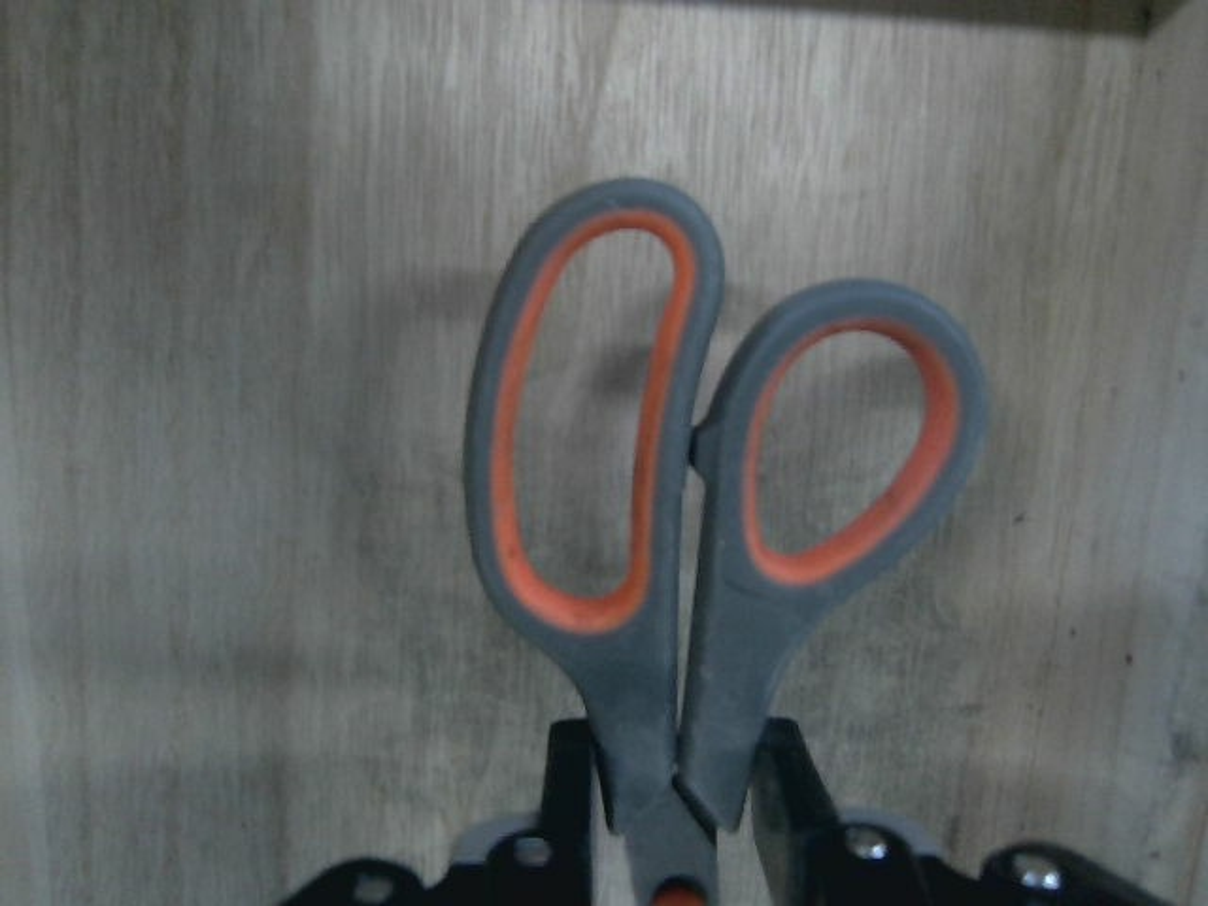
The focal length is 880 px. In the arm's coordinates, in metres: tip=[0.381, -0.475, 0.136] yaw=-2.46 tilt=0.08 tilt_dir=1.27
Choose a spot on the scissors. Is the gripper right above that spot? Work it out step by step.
Scissors: pixel (672, 769)
Spot straight below the gripper: (673, 771)
Error right in the picture ≈ 0.000 m
Error up in the picture ≈ 0.010 m
Picture right, in the arm's axes = (cos(yaw), sin(yaw)) = (cos(-2.46), sin(-2.46)) = (-0.777, -0.630)
Picture up, in the arm's axes = (-sin(yaw), cos(yaw)) = (0.630, -0.777)
Move = error right · picture right + error up · picture up = 0.000 · (-0.777, -0.630) + 0.010 · (0.630, -0.777) = (0.006, -0.008) m
New position = tip + move = (0.381, -0.475) + (0.006, -0.008) = (0.387, -0.483) m
Distance to move = √(0.006² + (-0.008)²) = 0.010 m
Lined up (within 0.02 m)? 0.010 < 0.02, so yes
